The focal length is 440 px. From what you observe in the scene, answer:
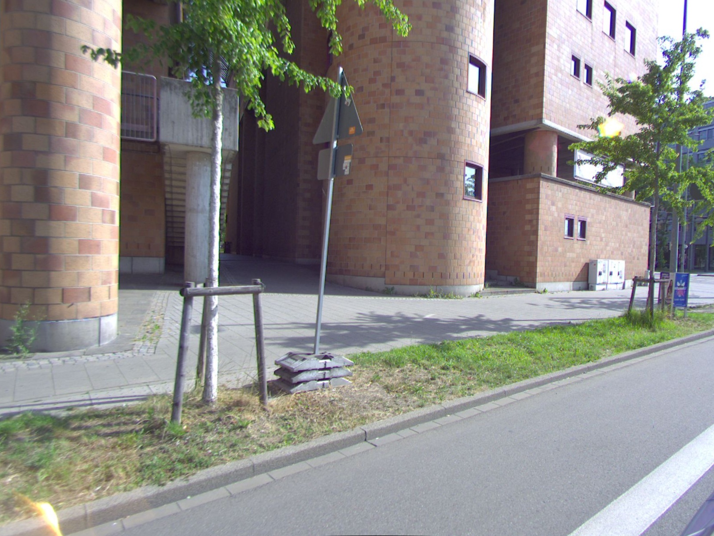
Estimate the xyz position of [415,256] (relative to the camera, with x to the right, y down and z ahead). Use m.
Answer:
(1.82, -0.34, 13.58)

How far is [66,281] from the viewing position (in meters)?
5.74

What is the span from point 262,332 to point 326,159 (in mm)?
3305

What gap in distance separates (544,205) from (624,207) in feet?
25.7

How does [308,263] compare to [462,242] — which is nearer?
[462,242]

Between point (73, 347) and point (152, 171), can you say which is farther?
point (152, 171)

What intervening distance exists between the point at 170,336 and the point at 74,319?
1248mm

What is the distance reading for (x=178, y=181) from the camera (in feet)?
43.9

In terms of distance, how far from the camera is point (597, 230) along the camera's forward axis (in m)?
19.9

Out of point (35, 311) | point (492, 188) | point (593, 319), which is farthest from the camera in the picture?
point (492, 188)

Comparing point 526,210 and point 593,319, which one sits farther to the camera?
point 526,210

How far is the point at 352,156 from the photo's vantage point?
15.4ft

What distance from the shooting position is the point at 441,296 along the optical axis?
44.7ft

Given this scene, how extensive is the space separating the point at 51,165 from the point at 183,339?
2678 mm

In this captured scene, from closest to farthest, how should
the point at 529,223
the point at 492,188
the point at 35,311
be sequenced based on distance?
the point at 35,311, the point at 529,223, the point at 492,188

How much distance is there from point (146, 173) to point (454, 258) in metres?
9.76

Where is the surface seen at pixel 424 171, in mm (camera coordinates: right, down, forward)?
(2093, -2856, 13485)

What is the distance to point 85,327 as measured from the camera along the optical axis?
5878 mm

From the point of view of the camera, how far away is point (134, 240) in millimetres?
13678

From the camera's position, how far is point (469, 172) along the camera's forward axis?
55.9ft

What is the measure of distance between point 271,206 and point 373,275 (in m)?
13.4

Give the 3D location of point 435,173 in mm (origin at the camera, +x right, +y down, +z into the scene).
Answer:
(2429, -2789, 13559)

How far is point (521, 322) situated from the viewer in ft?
30.3
